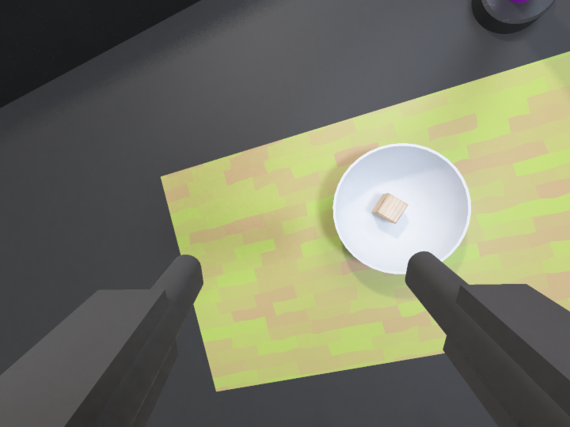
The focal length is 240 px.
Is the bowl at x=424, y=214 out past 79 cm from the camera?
no
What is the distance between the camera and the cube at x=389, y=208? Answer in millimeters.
about 314 mm
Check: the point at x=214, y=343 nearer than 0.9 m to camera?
yes
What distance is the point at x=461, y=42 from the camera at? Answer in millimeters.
about 329 mm
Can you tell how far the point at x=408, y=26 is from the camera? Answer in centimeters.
about 34 cm
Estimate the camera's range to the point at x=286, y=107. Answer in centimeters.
about 36 cm
